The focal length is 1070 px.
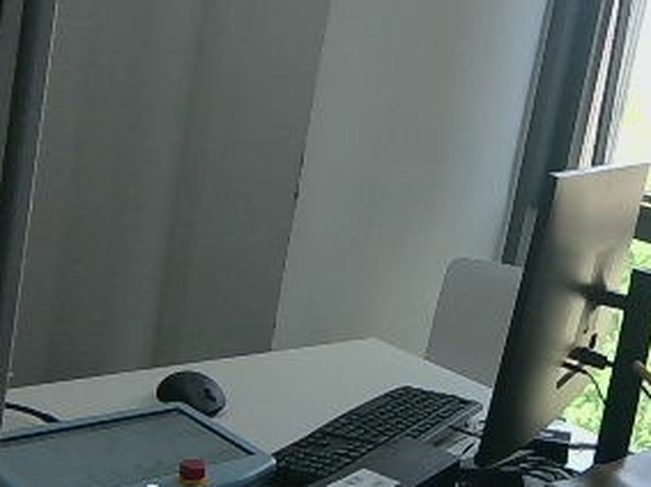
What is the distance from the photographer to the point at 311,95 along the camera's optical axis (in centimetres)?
251.1

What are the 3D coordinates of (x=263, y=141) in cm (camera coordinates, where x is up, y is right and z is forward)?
(24.4, -14.5, 260.5)

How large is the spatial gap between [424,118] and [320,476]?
5.579 feet

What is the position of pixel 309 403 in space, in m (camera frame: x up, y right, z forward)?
(-0.239, -0.023, 1.613)

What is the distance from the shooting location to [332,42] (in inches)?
98.68

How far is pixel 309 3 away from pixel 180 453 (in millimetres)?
1458

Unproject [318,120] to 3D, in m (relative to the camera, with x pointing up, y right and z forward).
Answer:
(0.289, -0.014, 2.548)

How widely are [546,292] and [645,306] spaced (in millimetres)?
210

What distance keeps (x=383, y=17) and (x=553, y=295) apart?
5.252ft

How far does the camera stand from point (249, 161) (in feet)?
8.635

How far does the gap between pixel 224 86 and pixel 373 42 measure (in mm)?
376

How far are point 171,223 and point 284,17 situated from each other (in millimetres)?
610

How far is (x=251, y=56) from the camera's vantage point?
2597mm

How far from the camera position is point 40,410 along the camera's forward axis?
1425 millimetres

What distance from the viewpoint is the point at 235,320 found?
269.8 centimetres

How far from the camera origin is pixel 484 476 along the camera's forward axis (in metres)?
1.334

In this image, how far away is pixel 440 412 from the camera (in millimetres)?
1560

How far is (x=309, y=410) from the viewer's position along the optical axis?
5.178 feet
